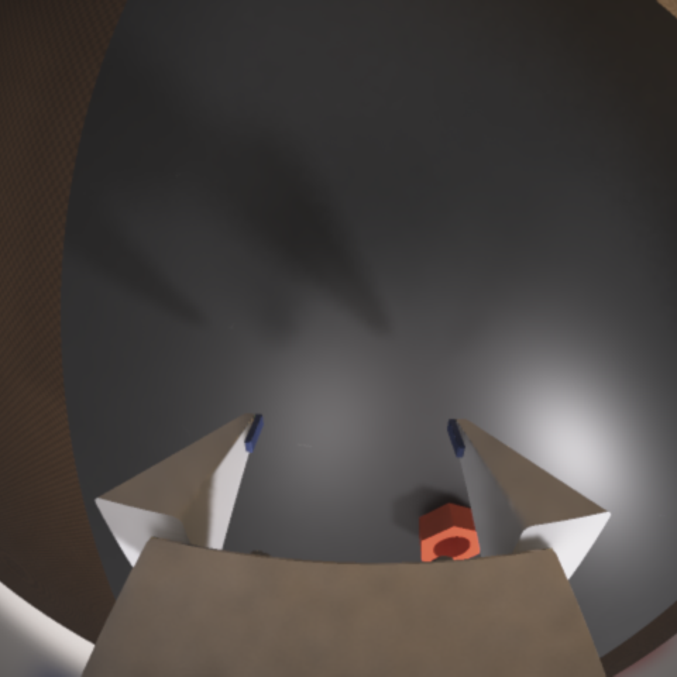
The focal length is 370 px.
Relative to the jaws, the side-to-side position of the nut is 4.7 cm right.
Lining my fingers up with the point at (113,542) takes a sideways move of 19.1 cm left.
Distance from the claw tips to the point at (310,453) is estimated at 5.2 cm.
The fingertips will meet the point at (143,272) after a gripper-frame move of 9.2 cm left, 4.9 cm up and 3.1 cm forward.
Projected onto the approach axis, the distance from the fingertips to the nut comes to 1.2 cm.
